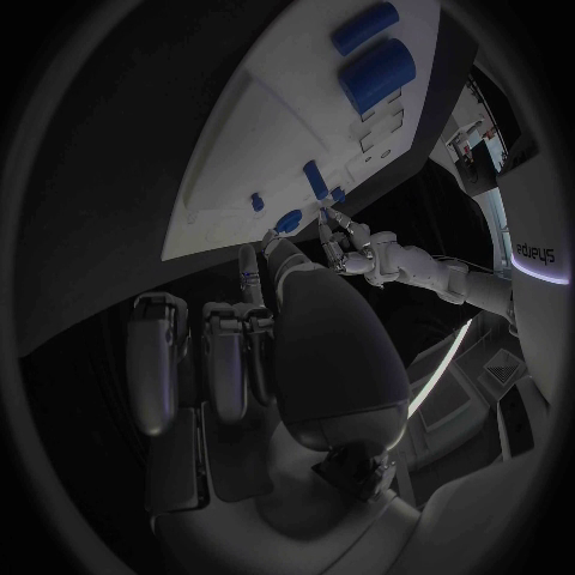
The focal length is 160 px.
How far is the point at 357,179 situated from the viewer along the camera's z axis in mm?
309

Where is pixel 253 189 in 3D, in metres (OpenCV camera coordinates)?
(-0.033, -0.084, 0.161)

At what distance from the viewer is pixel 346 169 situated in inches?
9.69

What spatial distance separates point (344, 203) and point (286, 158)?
1.262ft

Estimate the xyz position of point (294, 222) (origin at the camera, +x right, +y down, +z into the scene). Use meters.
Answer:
(0.022, -0.106, 0.320)

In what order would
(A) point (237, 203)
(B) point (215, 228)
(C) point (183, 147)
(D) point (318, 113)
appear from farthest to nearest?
(B) point (215, 228) > (A) point (237, 203) > (D) point (318, 113) > (C) point (183, 147)

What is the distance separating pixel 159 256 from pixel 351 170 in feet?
1.114

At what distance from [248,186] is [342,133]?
0.420ft

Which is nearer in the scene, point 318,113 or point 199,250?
point 318,113

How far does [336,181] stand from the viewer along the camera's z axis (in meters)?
0.272

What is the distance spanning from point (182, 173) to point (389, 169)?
0.495 meters

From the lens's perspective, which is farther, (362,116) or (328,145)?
(328,145)

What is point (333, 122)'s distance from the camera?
135mm

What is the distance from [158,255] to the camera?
0.601 ft

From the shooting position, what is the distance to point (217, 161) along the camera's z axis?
0.101 m

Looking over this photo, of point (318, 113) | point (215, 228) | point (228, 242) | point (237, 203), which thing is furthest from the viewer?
point (228, 242)

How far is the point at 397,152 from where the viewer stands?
255 mm

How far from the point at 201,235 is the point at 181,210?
0.065 metres

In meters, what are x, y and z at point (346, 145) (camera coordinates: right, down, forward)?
(0.089, -0.159, 0.183)

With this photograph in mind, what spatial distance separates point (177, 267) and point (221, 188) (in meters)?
0.180

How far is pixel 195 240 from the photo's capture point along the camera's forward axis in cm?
20.4

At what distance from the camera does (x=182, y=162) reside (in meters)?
0.103

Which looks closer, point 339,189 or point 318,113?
point 318,113
